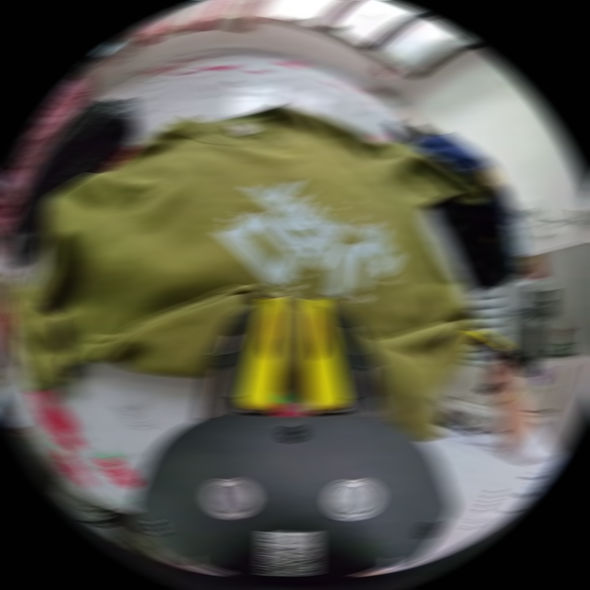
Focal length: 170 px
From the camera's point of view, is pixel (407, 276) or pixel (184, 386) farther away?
pixel (407, 276)

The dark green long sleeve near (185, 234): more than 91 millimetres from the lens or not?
yes

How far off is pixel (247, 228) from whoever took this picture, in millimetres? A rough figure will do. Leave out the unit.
190

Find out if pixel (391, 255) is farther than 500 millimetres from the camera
no

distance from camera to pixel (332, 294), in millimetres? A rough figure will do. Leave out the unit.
218

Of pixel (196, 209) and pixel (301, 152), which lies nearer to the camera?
pixel (196, 209)

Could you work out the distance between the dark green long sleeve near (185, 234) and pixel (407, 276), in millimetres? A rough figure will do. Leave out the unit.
343

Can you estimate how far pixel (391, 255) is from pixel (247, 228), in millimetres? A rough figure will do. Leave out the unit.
232

